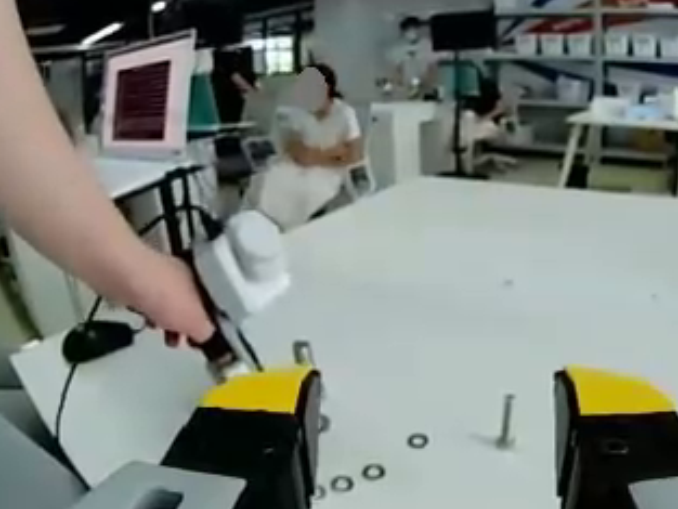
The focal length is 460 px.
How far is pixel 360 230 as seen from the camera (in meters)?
0.932

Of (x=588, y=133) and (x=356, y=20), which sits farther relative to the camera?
(x=356, y=20)

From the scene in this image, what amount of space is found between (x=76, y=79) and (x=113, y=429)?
466.2cm

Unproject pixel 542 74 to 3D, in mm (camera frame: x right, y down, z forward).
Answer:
(2335, -2054, 4637)

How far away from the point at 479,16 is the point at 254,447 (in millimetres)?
4144

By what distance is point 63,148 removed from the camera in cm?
24.7

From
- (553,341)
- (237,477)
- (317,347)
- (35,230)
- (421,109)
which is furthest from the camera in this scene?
(421,109)

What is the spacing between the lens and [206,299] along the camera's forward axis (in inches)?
13.54

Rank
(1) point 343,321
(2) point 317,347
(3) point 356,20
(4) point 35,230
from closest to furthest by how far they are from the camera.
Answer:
(4) point 35,230
(2) point 317,347
(1) point 343,321
(3) point 356,20

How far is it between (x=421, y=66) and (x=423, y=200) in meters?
3.933

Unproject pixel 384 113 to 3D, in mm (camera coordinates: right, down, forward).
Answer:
(346, -1098, 3462)

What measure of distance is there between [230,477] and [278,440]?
1.4 cm

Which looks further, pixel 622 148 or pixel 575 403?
pixel 622 148

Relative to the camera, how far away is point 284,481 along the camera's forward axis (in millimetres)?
78

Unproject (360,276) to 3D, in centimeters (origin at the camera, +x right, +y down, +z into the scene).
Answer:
(3.4, 3.5, 73.6)

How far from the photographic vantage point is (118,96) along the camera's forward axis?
2.938ft

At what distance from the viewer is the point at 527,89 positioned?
481.7 cm

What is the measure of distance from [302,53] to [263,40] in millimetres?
584

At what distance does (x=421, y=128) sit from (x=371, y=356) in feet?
11.971

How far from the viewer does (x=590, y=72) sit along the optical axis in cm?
425.3

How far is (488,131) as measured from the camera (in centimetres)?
410.4

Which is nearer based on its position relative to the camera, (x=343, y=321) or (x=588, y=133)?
(x=343, y=321)

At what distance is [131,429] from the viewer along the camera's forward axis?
1.384ft
